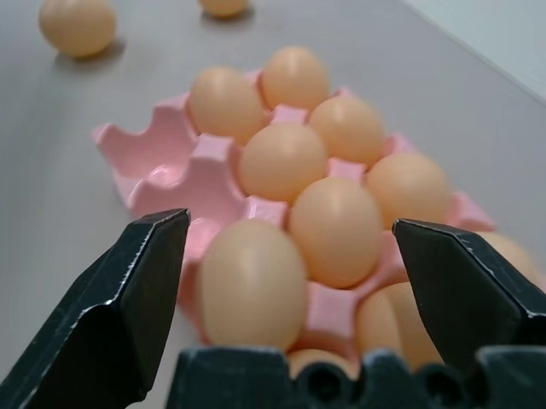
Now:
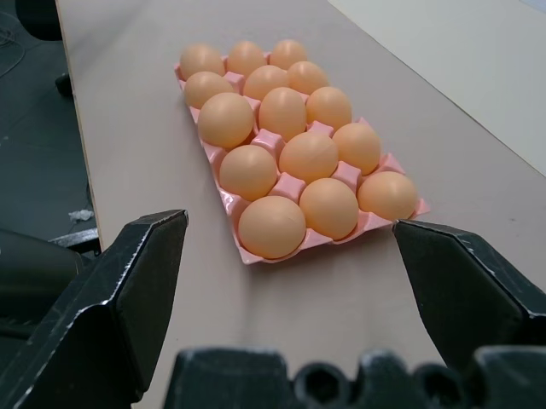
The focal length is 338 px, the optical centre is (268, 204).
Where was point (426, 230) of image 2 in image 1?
on the gripper
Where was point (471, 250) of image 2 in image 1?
on the gripper
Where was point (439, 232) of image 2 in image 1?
on the gripper
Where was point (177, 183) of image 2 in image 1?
hidden
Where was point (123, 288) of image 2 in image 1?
on the gripper
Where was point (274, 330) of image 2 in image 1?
out of view
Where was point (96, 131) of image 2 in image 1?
out of view
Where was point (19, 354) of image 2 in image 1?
on the gripper
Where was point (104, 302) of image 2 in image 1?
on the gripper
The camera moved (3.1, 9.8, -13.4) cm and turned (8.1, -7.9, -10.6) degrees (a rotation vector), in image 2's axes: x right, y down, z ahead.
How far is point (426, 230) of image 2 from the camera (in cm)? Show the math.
Match in image 1: it moves with the camera, so can't triangulate
Estimated depth: about 8.6 cm
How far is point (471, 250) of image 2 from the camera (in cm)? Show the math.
Match in image 1: it moves with the camera, so can't triangulate
Estimated depth: about 7.0 cm
